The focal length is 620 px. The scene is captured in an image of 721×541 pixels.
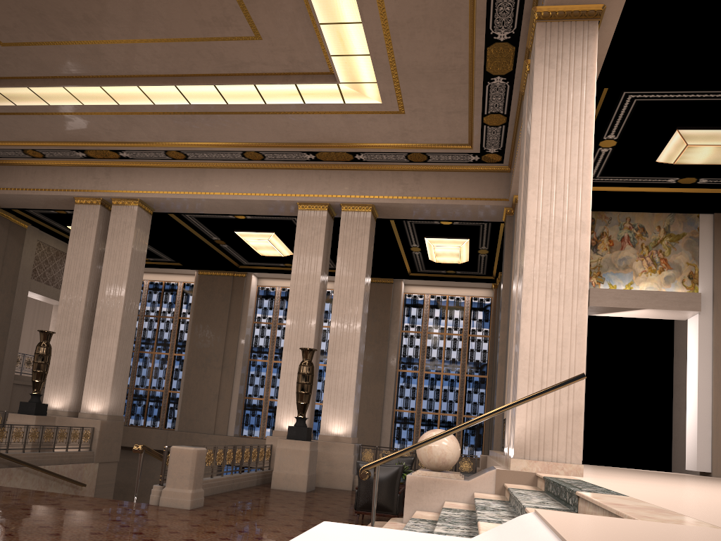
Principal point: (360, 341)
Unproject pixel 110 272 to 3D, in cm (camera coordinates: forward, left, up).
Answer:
(1501, 605, 166)

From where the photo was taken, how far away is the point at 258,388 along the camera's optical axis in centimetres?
2160

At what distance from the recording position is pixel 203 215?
1648cm

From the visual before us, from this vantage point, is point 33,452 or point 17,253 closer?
point 33,452

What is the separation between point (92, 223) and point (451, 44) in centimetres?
995

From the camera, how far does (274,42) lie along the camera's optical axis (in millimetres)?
10246

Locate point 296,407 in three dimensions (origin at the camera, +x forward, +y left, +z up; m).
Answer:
(13.72, 1.42, -1.45)

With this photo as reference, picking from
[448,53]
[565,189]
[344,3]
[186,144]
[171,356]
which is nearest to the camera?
[565,189]

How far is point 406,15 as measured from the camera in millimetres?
9117

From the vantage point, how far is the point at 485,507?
5.13m

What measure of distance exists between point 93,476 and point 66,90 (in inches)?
322

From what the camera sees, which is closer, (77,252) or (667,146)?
(667,146)

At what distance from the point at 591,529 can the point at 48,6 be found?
1131 centimetres

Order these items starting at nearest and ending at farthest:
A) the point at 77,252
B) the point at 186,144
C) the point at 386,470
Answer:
1. the point at 386,470
2. the point at 186,144
3. the point at 77,252

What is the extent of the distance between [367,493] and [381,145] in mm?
7935

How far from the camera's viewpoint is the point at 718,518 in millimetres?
3040

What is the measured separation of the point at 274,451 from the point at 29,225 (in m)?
10.9

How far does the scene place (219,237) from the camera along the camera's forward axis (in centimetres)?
1833

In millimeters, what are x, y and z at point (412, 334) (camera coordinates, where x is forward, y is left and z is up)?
(21004, -1752, 230)

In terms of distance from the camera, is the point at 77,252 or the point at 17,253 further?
the point at 17,253

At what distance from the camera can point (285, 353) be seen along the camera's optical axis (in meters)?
14.0

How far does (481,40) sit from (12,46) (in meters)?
8.24

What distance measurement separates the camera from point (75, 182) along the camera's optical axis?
1538 centimetres
